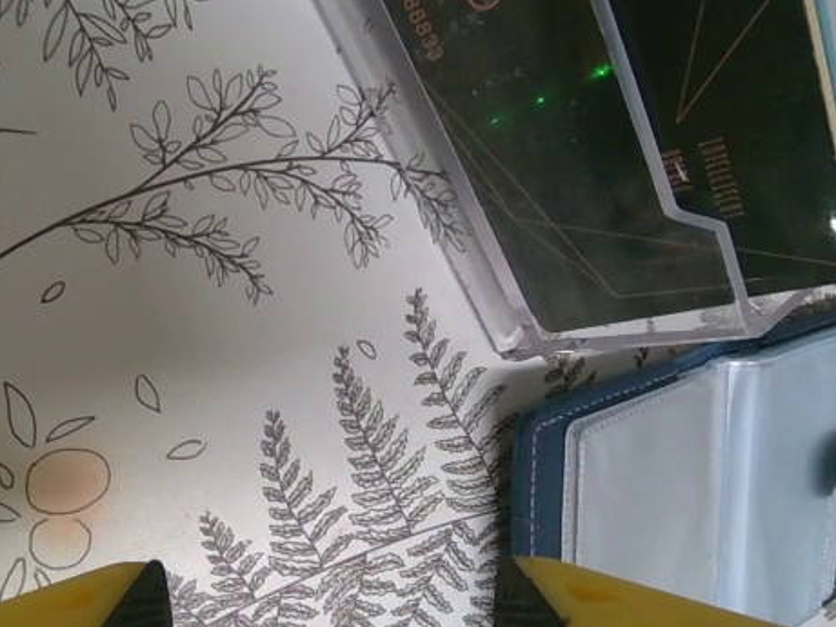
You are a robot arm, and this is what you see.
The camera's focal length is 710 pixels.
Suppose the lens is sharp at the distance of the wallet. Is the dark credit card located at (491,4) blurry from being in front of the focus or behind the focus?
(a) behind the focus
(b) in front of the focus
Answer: (b)
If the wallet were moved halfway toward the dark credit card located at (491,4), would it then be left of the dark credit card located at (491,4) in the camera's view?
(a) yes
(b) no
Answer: (b)
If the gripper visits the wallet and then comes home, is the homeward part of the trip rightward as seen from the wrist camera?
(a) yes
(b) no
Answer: (b)
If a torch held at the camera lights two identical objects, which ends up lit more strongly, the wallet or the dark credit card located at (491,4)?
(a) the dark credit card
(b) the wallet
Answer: (a)
